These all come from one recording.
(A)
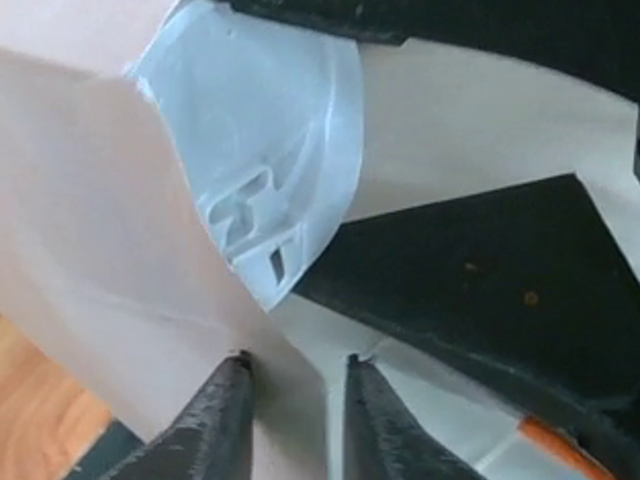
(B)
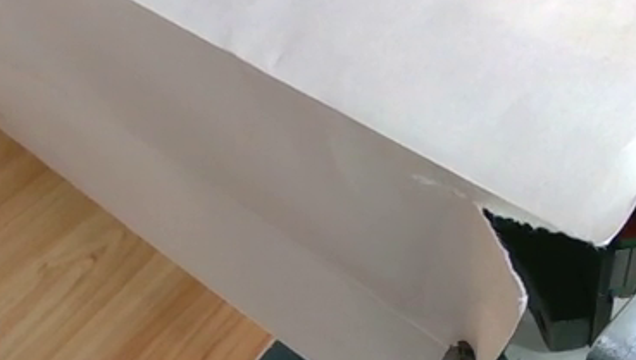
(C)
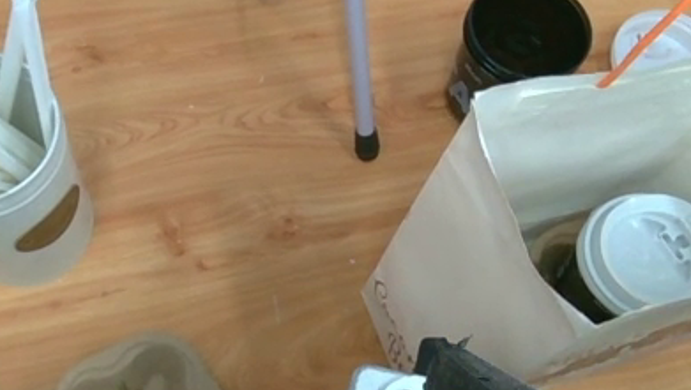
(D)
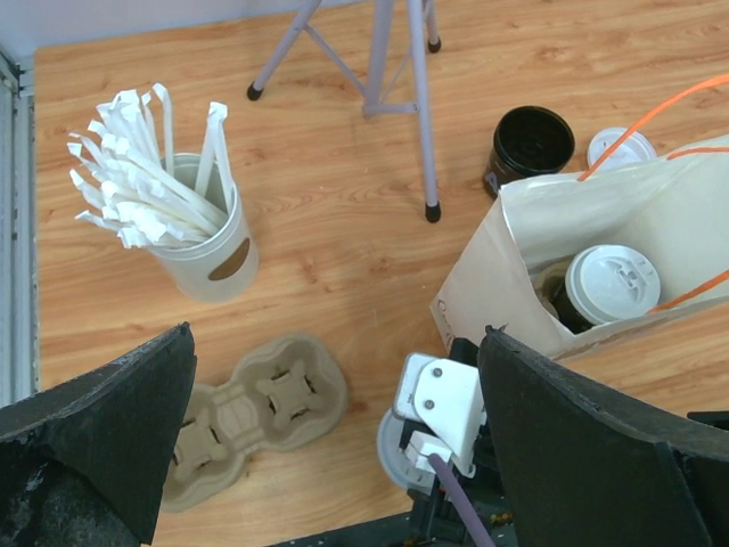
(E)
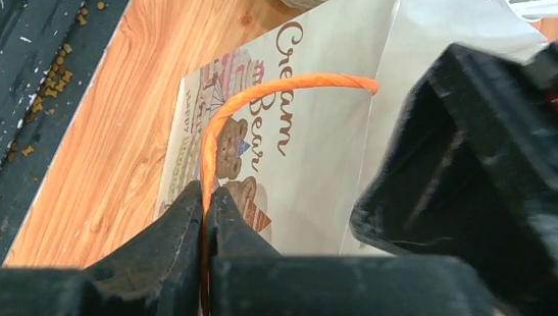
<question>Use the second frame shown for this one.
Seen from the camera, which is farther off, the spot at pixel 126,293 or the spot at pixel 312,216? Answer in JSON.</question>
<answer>{"answer": "spot at pixel 126,293"}</answer>
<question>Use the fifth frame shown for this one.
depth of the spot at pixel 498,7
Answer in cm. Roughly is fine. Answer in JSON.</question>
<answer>{"answer_cm": 23}</answer>
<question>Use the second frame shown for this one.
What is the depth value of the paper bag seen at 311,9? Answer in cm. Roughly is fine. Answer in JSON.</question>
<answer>{"answer_cm": 12}</answer>
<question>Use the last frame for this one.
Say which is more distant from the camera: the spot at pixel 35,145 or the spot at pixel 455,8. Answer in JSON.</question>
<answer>{"answer": "spot at pixel 35,145"}</answer>
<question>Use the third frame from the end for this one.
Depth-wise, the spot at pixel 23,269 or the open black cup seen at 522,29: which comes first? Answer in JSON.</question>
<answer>{"answer": "spot at pixel 23,269"}</answer>
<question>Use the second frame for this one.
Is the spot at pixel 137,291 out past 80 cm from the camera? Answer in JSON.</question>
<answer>{"answer": false}</answer>
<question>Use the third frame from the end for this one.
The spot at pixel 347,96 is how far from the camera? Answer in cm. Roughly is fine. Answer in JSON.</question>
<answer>{"answer_cm": 66}</answer>
